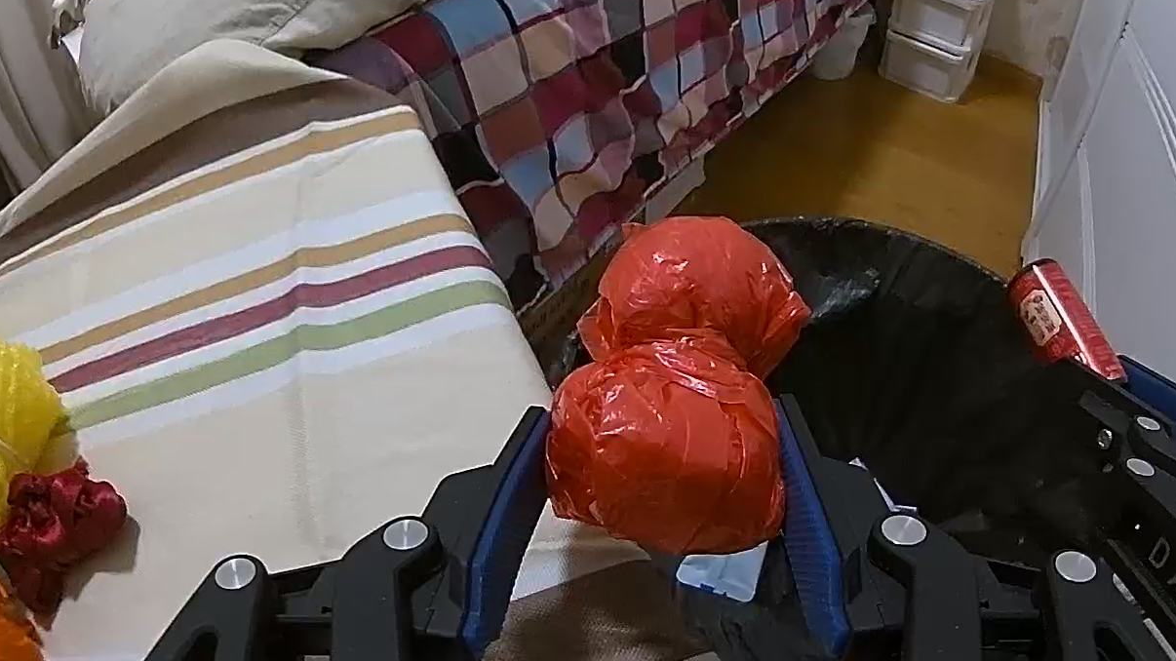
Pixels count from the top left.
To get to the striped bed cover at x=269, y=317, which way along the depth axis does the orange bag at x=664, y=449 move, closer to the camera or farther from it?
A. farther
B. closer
A
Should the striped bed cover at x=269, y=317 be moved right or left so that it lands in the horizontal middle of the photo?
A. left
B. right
B
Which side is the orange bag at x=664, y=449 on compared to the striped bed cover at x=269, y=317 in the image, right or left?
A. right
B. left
A
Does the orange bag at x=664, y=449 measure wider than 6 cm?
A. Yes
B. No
B
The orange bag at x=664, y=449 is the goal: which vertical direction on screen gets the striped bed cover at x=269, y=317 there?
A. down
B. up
A
